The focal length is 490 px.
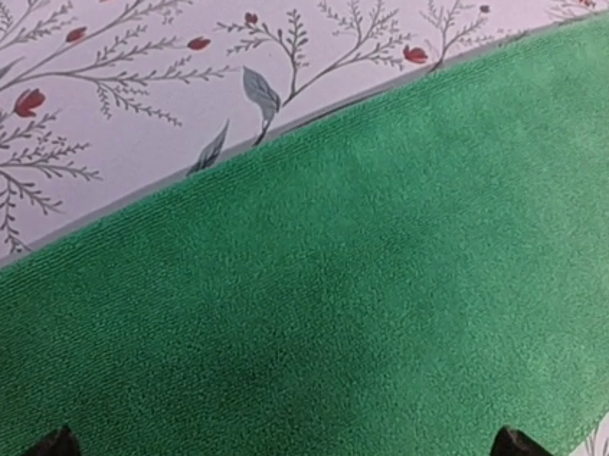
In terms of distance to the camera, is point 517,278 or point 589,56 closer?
point 517,278

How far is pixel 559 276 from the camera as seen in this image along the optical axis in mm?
167

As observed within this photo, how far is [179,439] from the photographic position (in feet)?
0.454

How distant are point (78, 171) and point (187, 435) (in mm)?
107

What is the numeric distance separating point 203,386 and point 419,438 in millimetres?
70

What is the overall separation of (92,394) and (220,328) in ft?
0.156

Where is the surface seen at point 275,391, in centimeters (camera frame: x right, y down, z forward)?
(-0.9, 5.1, 14.6)

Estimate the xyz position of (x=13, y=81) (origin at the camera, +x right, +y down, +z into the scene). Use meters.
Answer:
(-0.133, -0.067, 0.191)

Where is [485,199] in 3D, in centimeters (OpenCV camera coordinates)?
(6.8, -1.1, 17.6)

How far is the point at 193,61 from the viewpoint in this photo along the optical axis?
0.199m

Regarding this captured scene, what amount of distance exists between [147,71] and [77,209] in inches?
2.67

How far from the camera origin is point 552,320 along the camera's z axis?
16.1 centimetres

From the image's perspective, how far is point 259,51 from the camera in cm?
20.3

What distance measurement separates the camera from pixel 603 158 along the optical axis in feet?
0.618

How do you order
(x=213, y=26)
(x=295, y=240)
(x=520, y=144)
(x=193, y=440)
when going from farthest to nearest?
(x=213, y=26)
(x=520, y=144)
(x=295, y=240)
(x=193, y=440)

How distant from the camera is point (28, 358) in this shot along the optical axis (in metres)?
0.142

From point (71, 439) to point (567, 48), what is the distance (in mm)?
251

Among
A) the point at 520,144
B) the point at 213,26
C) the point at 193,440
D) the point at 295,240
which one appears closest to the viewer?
the point at 193,440

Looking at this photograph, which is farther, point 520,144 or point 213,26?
point 213,26

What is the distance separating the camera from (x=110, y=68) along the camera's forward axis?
19.6 centimetres

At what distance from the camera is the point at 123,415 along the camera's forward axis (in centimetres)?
14.0

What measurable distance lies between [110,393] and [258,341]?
0.166 feet

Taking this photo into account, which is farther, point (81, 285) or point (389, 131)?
point (389, 131)
